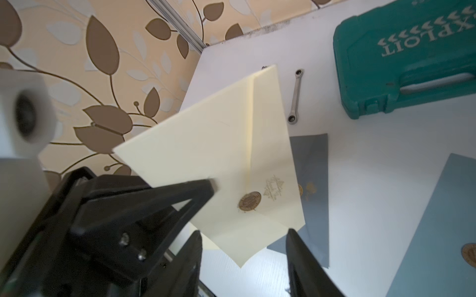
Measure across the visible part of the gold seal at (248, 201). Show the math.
True span ~ 2.6 cm
Edges: (241, 210), (258, 192)
Apparent span = sqrt((258 - 241)**2 + (210 - 192)**2) = 25 px
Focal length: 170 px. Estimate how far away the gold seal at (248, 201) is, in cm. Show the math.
Depth = focal length * true span / apparent span = 170 * 2.6 / 25 = 17.7 cm
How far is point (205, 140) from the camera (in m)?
0.13
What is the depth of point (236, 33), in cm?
63.9
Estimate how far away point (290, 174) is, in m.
0.18
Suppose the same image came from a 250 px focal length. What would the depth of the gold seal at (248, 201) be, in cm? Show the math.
Depth = focal length * true span / apparent span = 250 * 2.6 / 25 = 26.0 cm
